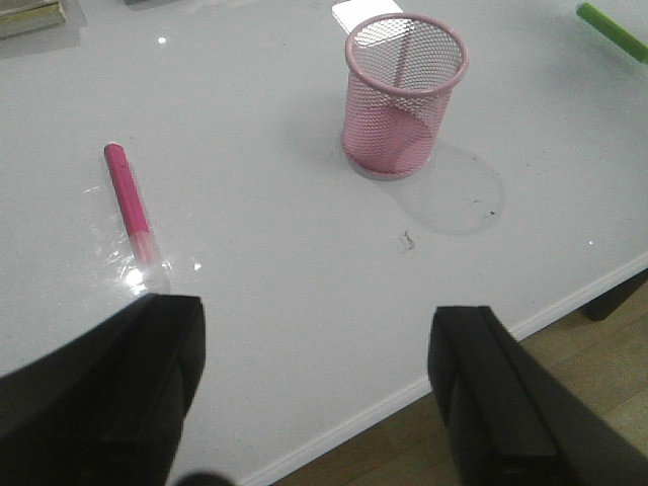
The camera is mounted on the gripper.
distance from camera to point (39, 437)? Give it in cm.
about 6.7 cm
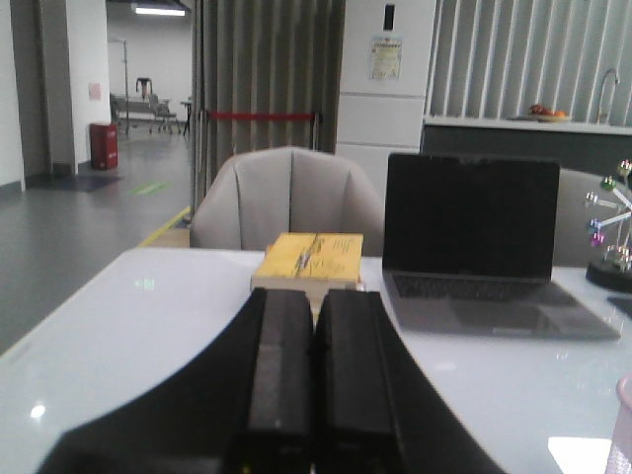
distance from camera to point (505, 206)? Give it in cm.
about 84.6 cm
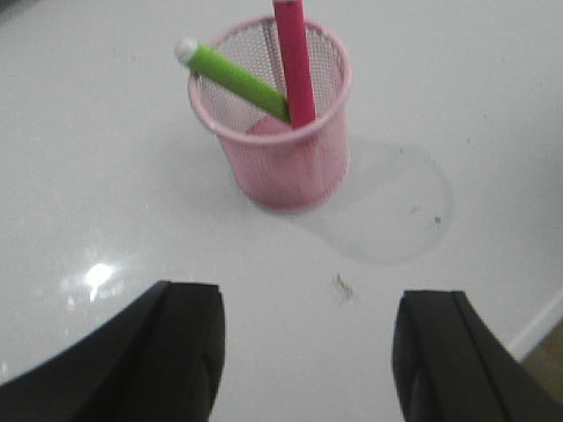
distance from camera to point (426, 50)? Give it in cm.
about 41.6 cm
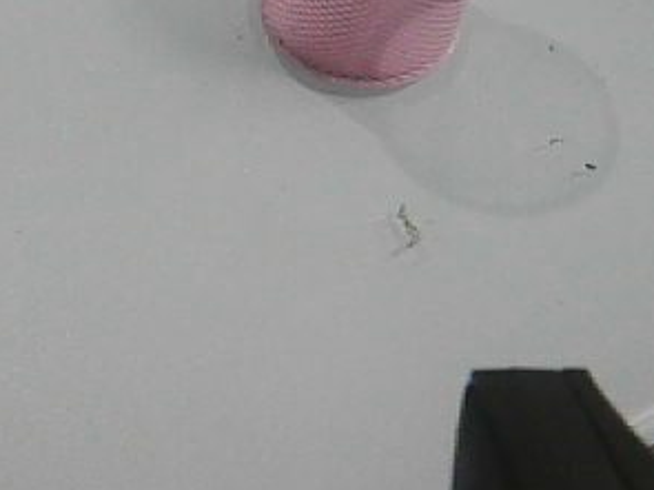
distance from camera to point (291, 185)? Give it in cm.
about 39.8 cm
